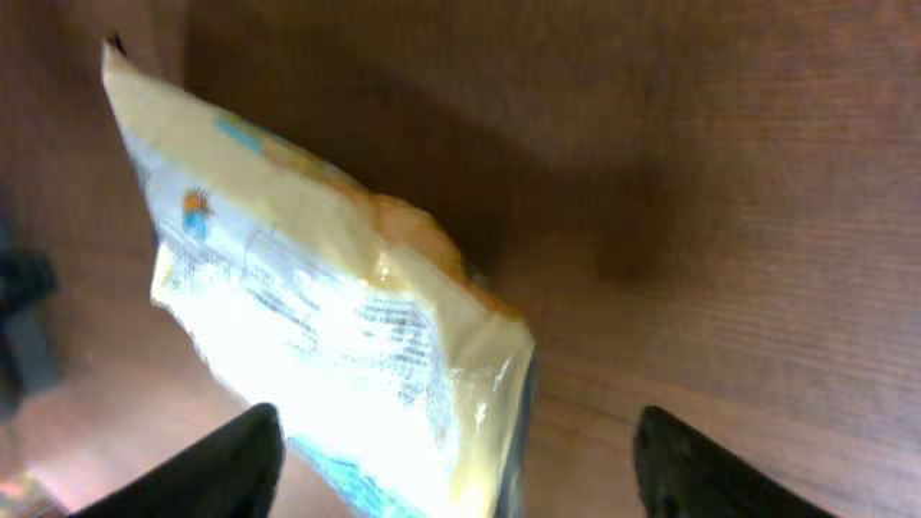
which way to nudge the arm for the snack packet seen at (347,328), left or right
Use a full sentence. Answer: For alignment with the snack packet seen at (347,328), the direction of travel is left.
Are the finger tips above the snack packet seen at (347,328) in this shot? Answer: No.
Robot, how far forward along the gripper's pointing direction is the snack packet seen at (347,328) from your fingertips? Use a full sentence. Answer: The along-axis distance from the fingertips to the snack packet seen at (347,328) works out to 0.031 meters.
